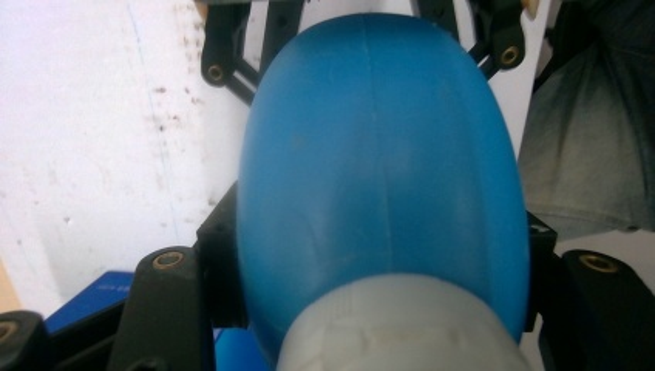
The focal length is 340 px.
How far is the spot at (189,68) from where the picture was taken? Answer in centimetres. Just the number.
26.4

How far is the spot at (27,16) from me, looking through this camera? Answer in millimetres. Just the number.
261

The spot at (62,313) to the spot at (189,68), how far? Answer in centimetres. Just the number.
24.1

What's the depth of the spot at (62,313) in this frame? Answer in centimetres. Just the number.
29.3

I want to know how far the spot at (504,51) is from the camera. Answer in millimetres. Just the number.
104

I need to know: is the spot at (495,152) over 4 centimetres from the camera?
yes

